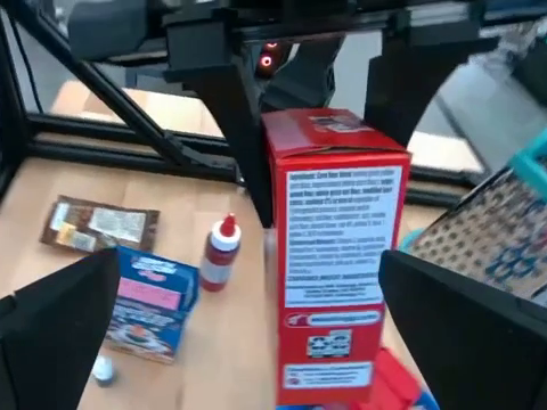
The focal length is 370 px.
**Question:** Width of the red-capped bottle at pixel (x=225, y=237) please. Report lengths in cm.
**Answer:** Roughly 3.1 centimeters.

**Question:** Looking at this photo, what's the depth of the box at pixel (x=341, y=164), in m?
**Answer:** Roughly 0.119 meters.

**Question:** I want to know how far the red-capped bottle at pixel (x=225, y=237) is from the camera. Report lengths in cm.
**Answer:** Roughly 35.5 centimeters.

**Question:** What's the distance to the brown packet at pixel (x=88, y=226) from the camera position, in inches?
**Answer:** Roughly 16.8 inches.

